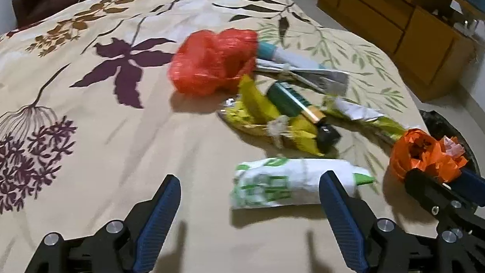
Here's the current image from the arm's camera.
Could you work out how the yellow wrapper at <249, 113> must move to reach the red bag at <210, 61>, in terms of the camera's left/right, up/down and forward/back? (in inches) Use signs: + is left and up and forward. [1.2, 1.6, 0.1]
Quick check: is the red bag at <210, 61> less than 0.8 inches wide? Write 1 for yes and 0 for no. 0
